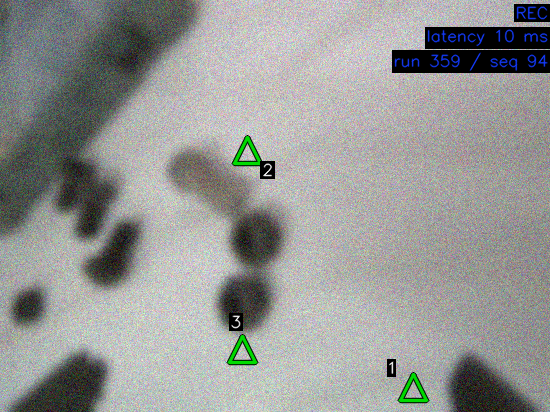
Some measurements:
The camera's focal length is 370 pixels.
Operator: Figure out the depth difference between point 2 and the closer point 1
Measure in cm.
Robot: 6.3 cm
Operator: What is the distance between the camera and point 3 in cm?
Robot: 20.2 cm
